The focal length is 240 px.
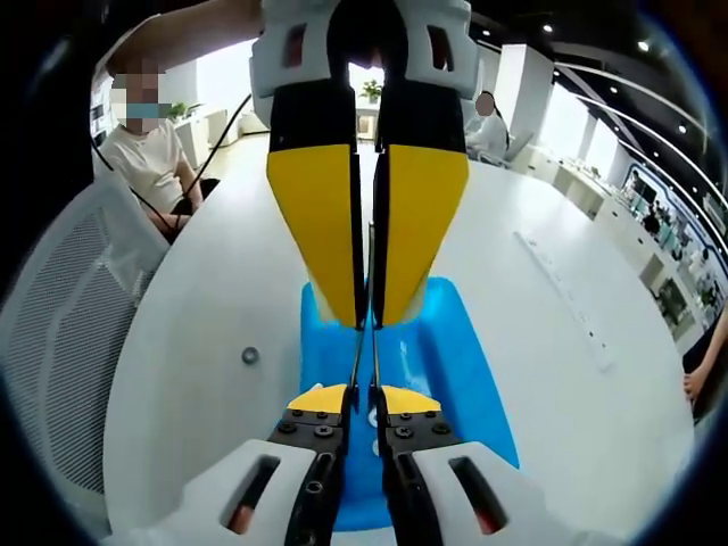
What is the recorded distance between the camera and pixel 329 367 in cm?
18.3

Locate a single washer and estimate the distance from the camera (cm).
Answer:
(250, 356), 18.1 cm

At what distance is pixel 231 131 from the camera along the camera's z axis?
3116mm

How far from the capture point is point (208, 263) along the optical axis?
251 mm

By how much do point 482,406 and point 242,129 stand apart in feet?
16.44

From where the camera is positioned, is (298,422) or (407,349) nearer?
(298,422)

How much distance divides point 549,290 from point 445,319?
0.729 feet

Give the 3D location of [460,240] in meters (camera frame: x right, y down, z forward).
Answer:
(0.138, -0.056, 0.334)

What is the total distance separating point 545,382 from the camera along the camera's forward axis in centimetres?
18.0

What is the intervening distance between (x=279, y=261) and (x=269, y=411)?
6.62 inches

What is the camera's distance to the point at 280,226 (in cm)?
31.4

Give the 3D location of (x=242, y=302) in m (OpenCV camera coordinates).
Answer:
(-0.124, 0.024, 0.219)

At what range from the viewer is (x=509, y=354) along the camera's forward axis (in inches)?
8.06

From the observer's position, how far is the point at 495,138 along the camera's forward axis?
1.57 m

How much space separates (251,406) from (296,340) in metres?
0.07

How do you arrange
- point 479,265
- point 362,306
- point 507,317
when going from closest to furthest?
1. point 362,306
2. point 507,317
3. point 479,265

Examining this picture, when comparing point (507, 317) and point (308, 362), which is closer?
point (308, 362)

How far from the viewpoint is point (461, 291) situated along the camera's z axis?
26.1cm

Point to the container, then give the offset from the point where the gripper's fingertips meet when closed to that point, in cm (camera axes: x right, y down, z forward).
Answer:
(455,363), offset (6.6, 0.5, 4.7)
